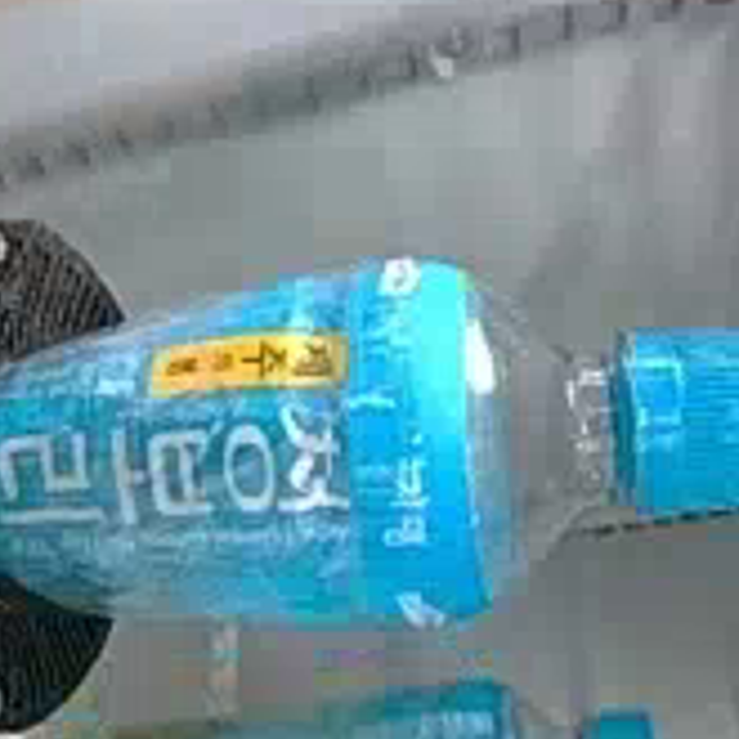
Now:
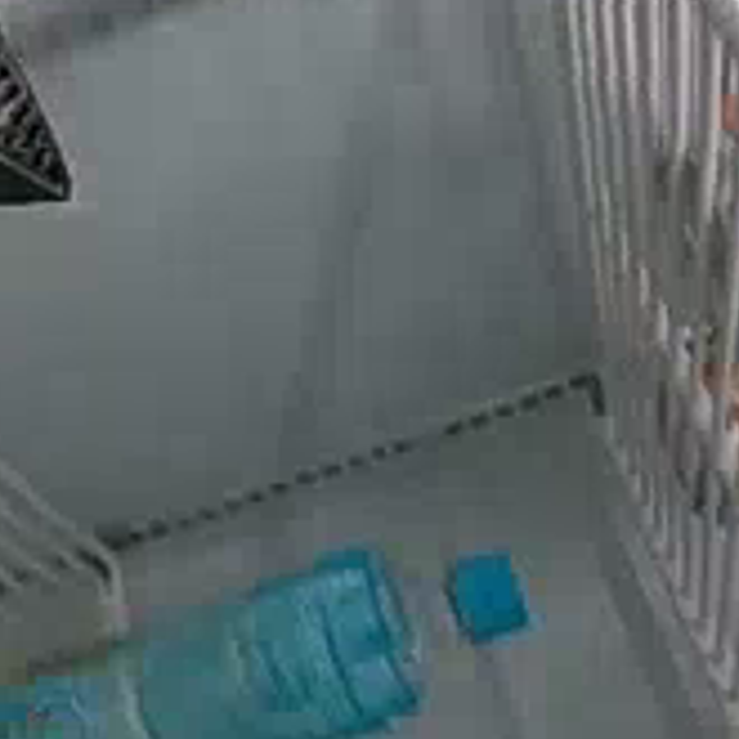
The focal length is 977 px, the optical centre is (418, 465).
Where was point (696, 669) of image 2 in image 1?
out of view
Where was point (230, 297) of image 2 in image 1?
hidden
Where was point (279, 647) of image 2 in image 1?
out of view
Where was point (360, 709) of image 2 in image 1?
out of view
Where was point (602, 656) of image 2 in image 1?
out of view
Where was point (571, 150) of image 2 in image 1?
out of view
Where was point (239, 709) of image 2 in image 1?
out of view
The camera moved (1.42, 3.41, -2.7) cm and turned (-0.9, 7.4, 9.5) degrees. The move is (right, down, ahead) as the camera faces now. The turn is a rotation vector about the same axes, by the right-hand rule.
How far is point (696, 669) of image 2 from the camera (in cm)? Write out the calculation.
In image 1: out of view, so can't triangulate
Estimated depth ~ 46.3 cm
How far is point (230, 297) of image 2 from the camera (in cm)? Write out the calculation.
In image 1: hidden, so can't triangulate
Estimated depth ~ 40.1 cm
